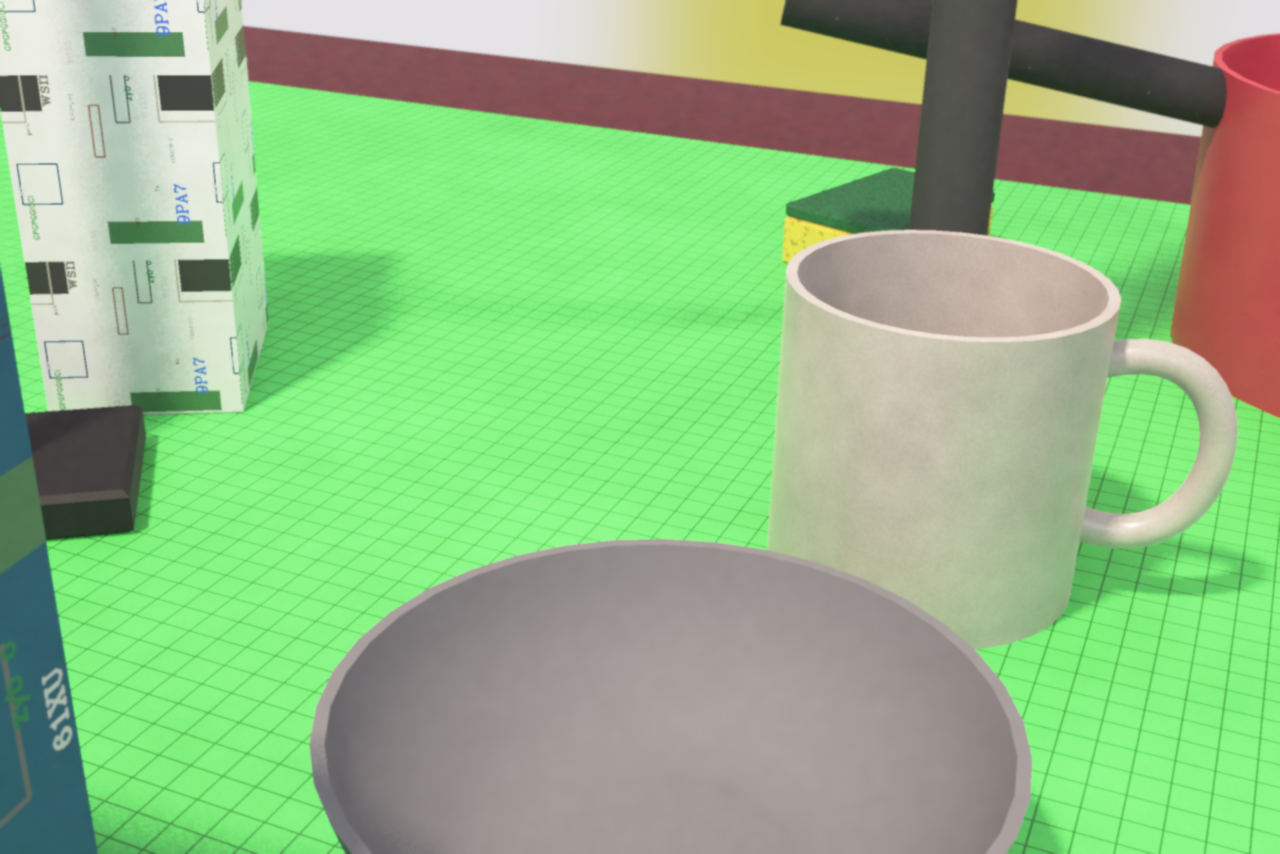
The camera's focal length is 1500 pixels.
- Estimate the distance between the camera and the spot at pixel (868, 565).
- 41 centimeters.
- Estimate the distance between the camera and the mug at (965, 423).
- 38 centimeters.
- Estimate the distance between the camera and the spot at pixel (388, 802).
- 32 centimeters.
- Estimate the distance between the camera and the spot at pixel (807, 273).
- 43 centimeters.
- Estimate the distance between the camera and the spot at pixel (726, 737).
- 36 centimeters.
